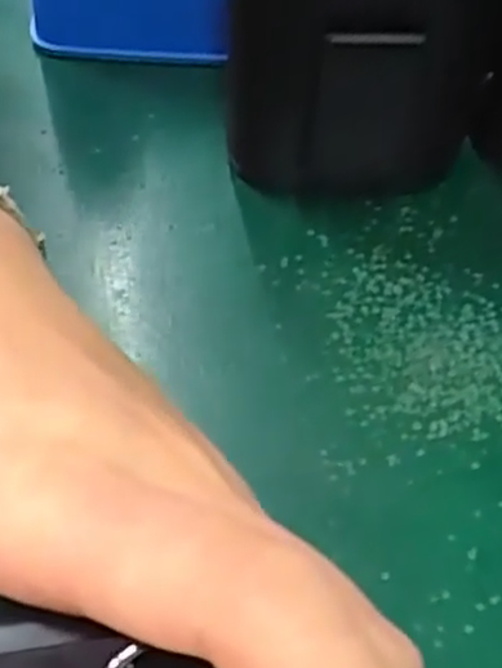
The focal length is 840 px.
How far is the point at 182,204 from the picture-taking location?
10.07 inches

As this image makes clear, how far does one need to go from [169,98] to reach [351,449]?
13.4 centimetres

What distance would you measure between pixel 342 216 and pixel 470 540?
0.103m

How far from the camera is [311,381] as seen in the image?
0.724 feet

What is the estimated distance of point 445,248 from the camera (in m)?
0.249

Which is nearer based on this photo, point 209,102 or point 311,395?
point 311,395

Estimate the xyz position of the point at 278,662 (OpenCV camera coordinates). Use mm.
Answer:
(3, 36, 89)

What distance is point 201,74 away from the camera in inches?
11.20

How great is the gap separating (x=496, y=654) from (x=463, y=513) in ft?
0.109

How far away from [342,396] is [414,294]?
0.128 feet

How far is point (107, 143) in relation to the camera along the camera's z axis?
266mm

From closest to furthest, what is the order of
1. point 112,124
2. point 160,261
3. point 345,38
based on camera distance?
1. point 345,38
2. point 160,261
3. point 112,124

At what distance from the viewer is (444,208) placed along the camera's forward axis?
258 mm

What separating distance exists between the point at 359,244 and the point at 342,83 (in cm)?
4.6

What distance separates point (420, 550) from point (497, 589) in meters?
0.019

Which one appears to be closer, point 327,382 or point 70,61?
point 327,382

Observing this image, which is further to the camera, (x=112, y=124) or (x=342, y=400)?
(x=112, y=124)

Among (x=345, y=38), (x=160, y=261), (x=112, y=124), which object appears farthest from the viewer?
(x=112, y=124)

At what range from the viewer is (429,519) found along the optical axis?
0.201 meters

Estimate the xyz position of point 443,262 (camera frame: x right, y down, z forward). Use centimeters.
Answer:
(5.3, -1.9, 24.5)

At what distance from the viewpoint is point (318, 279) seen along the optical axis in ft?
0.790

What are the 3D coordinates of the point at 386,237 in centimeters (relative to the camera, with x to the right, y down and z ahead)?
(3.8, -2.7, 25.0)

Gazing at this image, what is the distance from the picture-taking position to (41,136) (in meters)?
0.271
